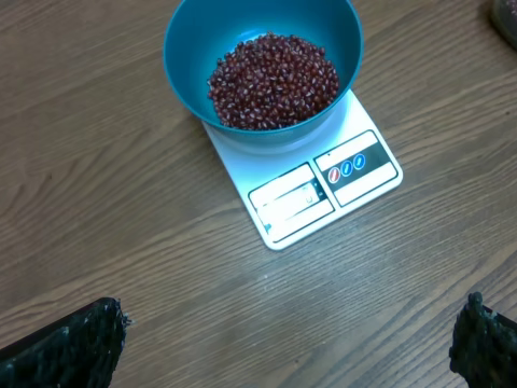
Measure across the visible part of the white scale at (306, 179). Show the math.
Actual size ~ 15.1 cm
Opposite edges: (237, 189), (370, 120)
Size in the image = sqrt((370 - 237)**2 + (189 - 120)**2) = 150 px
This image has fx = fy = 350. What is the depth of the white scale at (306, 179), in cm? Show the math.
Distance = focal length * actual size / size in the image = 350 * 15.1 / 150 = 35.2 cm
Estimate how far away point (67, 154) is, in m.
0.385
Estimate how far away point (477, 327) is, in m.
0.085
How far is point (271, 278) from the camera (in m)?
0.339
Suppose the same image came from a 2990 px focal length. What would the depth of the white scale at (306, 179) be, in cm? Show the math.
Distance = focal length * actual size / size in the image = 2990 * 15.1 / 150 = 301.0 cm
